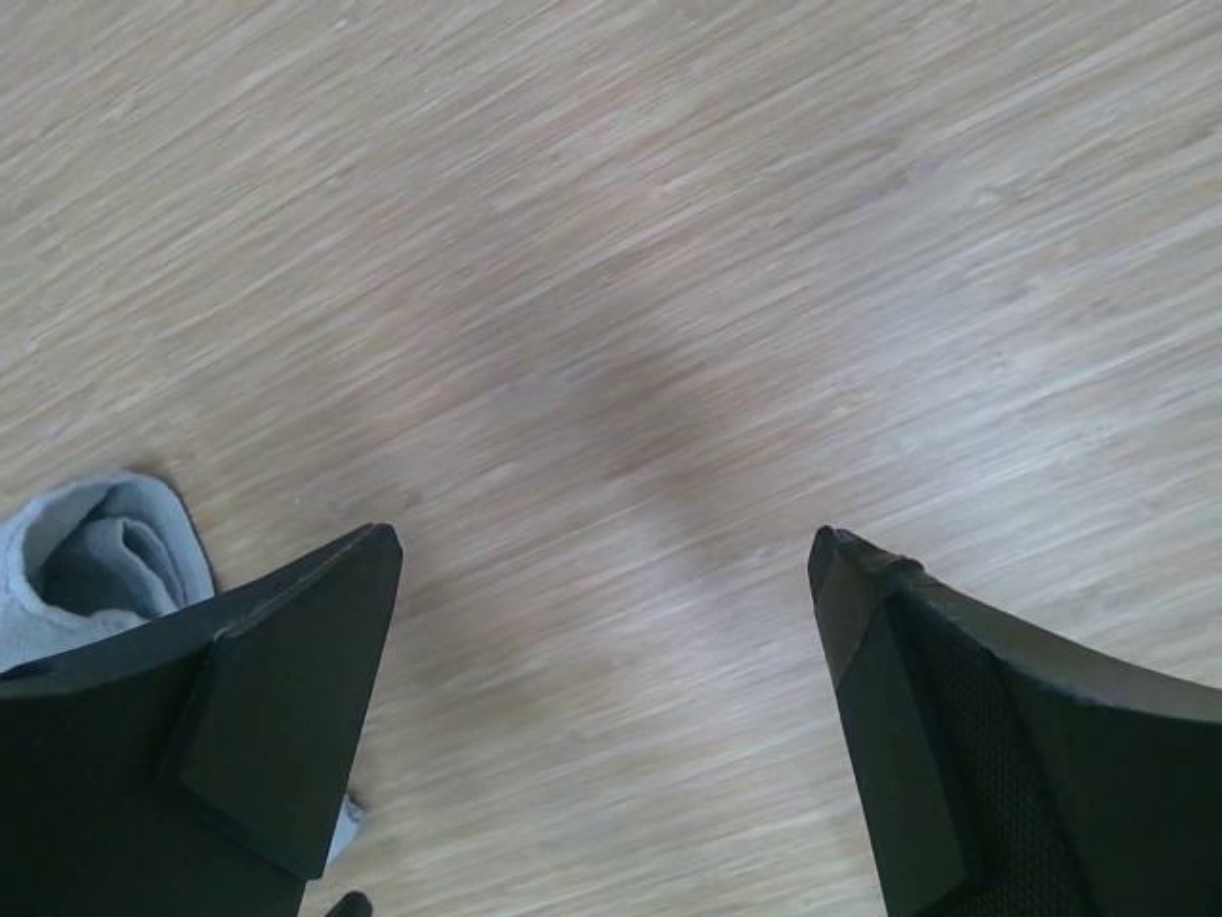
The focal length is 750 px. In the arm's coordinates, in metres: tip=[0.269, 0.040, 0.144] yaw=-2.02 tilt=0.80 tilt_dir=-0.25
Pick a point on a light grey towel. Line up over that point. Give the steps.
Light grey towel: at (104, 558)
Where the gripper would land: (676, 473)
Gap right in the picture ~ -0.230 m
Gap up in the picture ~ -0.040 m
Picture right, in the arm's axes = (cos(yaw), sin(yaw)) = (cos(-2.02), sin(-2.02)) = (-0.434, -0.901)
Picture up, in the arm's axes = (-sin(yaw), cos(yaw)) = (0.901, -0.434)
Move = gap right * picture right + gap up * picture up = -0.230 * (-0.434, -0.901) + (-0.040) * (0.901, -0.434) = (0.064, 0.225) m
Target = tip + move = (0.269, 0.040) + (0.064, 0.225) = (0.333, 0.265) m
Length of the move = sqrt(0.064**2 + 0.225**2) = 0.234 m
Lined up already (within 0.02 m)? 0.234 >= 0.02, so no
